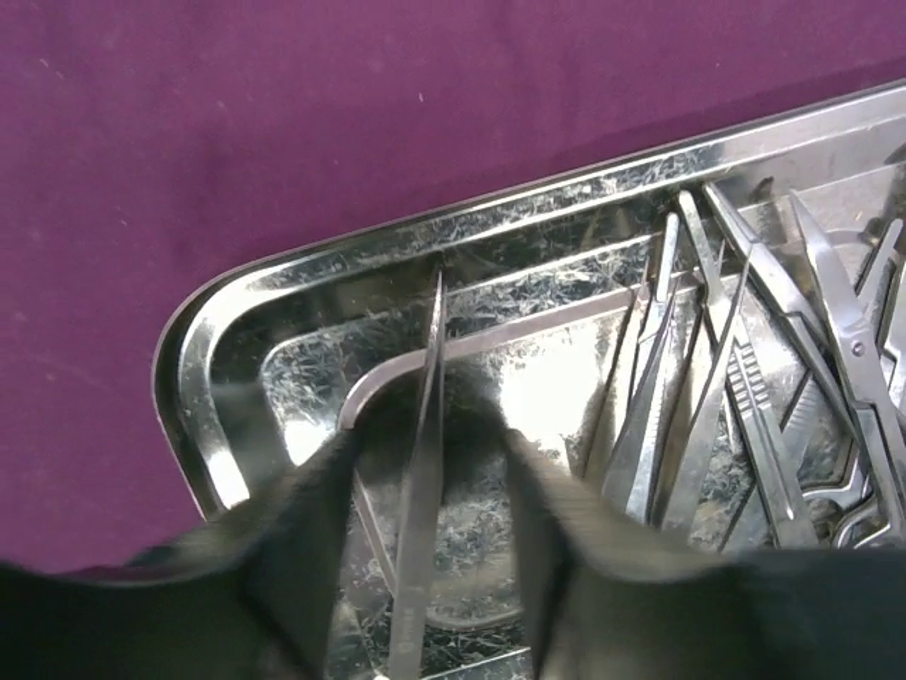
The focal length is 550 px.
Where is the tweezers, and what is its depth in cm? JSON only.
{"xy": [422, 482], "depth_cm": 15.9}
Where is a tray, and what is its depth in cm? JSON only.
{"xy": [297, 346], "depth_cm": 14.6}
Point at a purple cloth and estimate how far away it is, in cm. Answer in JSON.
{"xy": [187, 140], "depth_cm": 13.1}
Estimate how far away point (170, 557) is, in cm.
7.0
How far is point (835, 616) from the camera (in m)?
0.032
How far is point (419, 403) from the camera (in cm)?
15.3
